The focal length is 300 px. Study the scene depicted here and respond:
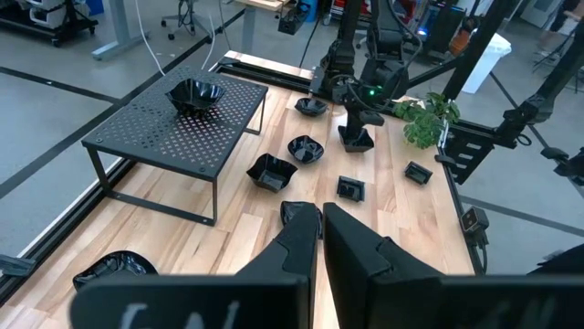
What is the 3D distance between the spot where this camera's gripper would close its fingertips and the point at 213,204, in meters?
0.43

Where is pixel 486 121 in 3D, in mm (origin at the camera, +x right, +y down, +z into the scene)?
(1905, -455, 2897)

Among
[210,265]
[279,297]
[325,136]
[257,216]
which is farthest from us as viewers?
[325,136]

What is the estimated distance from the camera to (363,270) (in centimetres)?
6.3

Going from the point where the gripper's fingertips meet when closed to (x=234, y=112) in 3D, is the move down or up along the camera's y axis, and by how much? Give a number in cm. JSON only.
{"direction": "up", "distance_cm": 12.5}

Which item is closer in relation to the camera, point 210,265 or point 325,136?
point 210,265

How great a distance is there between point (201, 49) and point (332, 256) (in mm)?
3193

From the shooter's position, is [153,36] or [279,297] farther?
[153,36]

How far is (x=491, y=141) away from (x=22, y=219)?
6.427 feet

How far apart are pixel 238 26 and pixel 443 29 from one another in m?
2.45

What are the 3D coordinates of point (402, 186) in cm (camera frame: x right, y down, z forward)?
(26.5, 4.8, 71.9)

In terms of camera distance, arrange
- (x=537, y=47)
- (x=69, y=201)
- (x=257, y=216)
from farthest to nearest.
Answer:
(x=537, y=47), (x=69, y=201), (x=257, y=216)

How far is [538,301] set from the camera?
1.32 inches

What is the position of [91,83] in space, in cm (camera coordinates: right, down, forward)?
(-152.7, -62.8, 220.3)

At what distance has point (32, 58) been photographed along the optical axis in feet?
7.49

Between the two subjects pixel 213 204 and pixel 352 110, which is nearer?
pixel 213 204

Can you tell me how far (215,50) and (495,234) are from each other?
9.166 feet

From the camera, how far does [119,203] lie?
534 mm

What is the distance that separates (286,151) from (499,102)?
3522 millimetres

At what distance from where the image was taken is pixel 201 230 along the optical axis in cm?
52.5

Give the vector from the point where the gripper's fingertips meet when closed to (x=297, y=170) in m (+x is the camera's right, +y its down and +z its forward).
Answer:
(-0.004, -0.011, 0.578)

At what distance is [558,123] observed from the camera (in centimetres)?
331.7

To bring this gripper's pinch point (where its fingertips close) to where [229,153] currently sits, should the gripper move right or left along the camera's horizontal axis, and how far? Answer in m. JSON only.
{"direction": "left", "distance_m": 0.118}

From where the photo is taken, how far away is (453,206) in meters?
0.70

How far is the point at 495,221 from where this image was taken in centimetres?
197.0

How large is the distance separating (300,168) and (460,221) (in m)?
0.38

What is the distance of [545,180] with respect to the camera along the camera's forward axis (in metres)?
2.45
